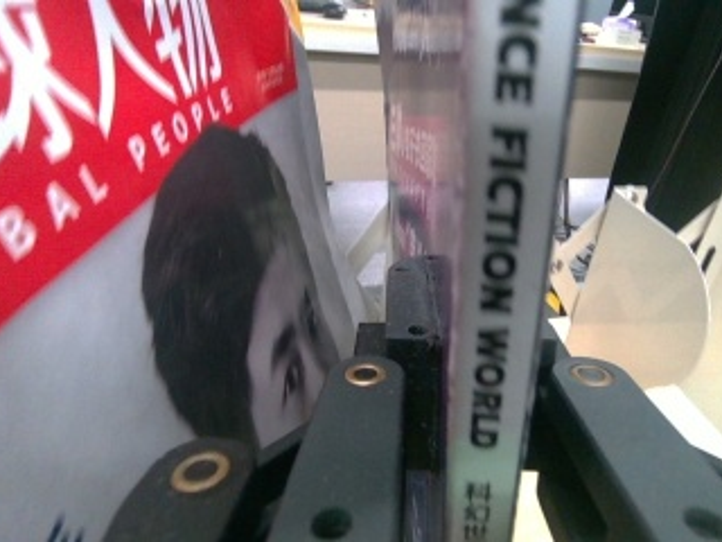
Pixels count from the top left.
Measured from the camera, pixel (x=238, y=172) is 14.9 cm away.
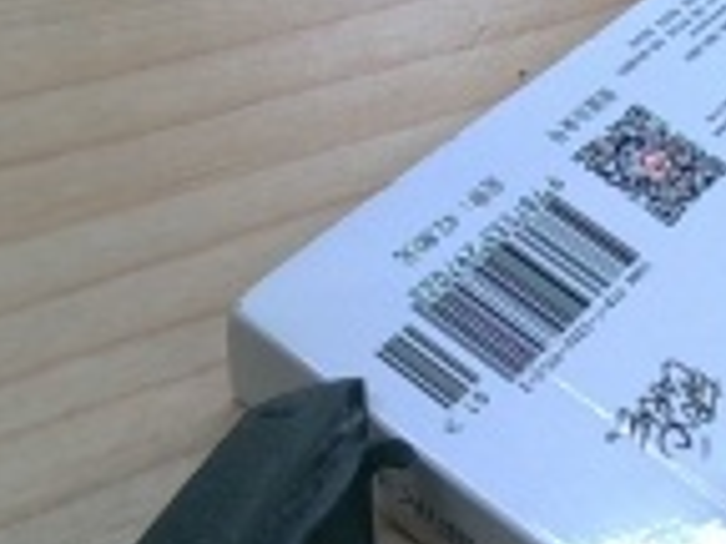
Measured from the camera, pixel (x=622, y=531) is 8.5 cm away.
